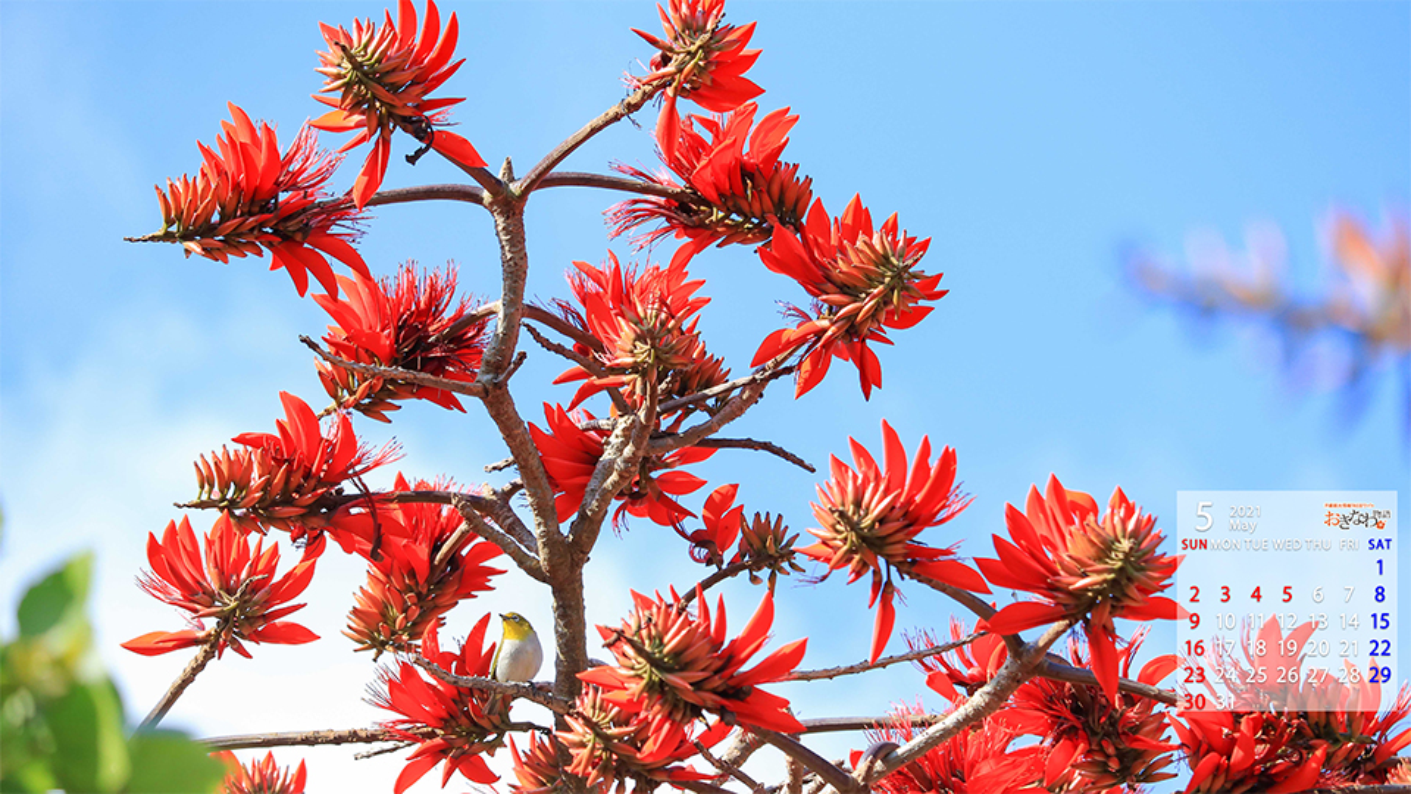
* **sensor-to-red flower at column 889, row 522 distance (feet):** 5
